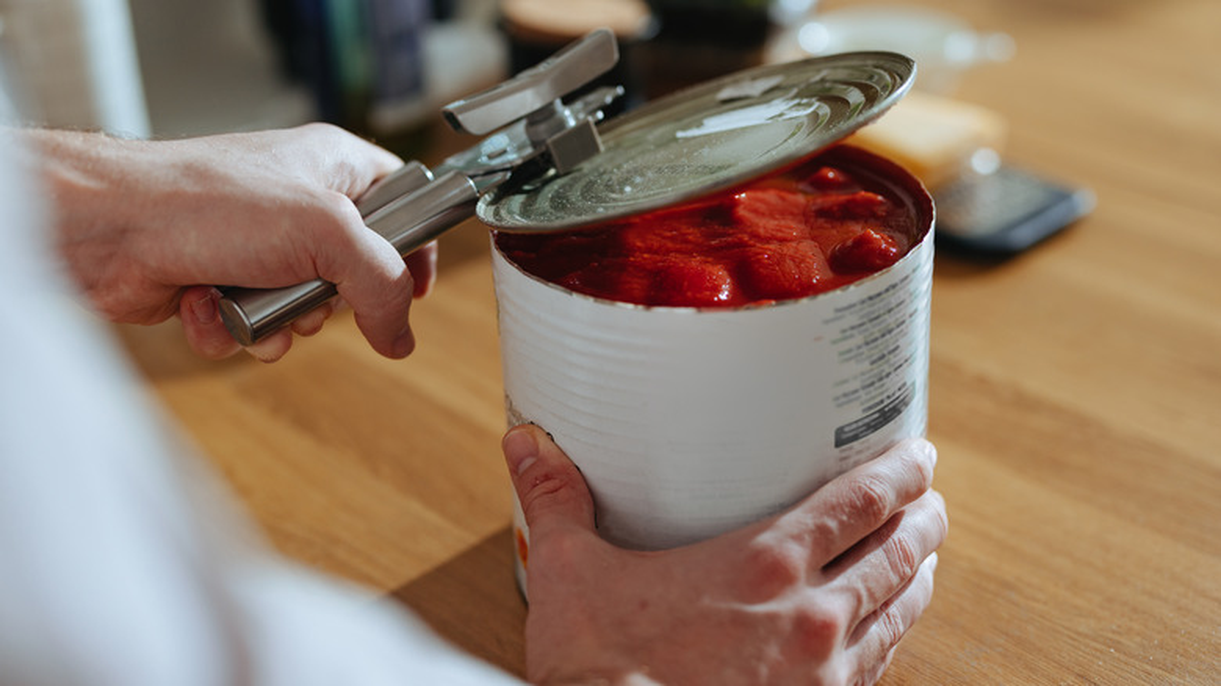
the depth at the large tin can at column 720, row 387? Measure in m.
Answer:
0.539
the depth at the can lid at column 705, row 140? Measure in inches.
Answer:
23.6
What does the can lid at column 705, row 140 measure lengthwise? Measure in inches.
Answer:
6.5
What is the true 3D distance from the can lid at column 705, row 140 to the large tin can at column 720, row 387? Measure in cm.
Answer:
10.7
